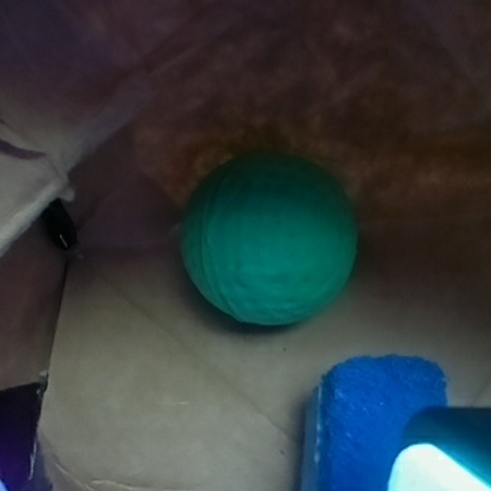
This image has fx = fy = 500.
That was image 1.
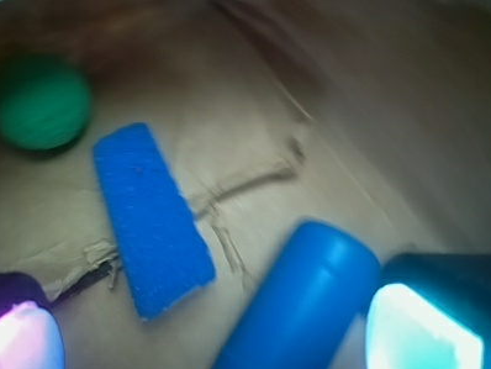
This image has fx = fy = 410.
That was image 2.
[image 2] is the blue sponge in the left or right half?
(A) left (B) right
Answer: (A) left
